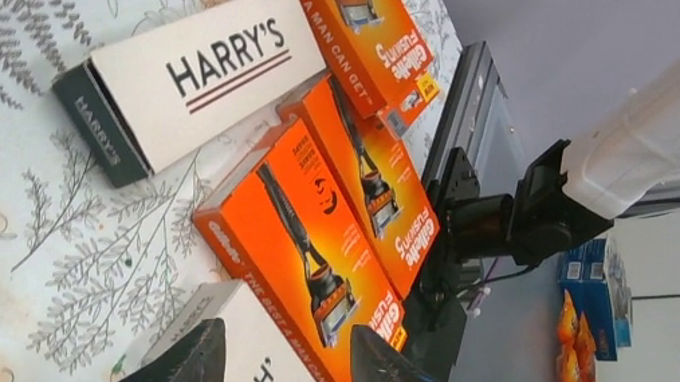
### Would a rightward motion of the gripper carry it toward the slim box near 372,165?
yes

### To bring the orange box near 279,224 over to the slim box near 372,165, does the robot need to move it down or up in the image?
up

